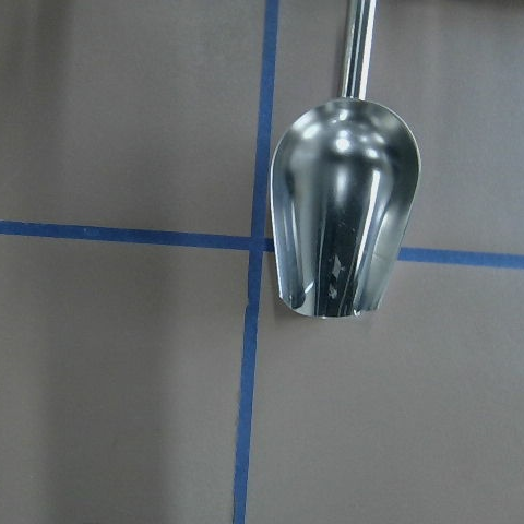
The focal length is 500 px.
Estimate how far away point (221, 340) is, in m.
0.367
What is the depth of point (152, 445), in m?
0.365
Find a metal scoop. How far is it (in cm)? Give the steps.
Pixel: (345, 209)
Opposite edges: (272, 158), (419, 158)
Apparent span = 419 - 272 = 147 px
Physical span ≈ 9.5 cm
Distance from the camera = focal length · physical span / apparent span = 500 · 9.5 / 147 = 32.3 cm
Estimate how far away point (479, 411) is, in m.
0.363
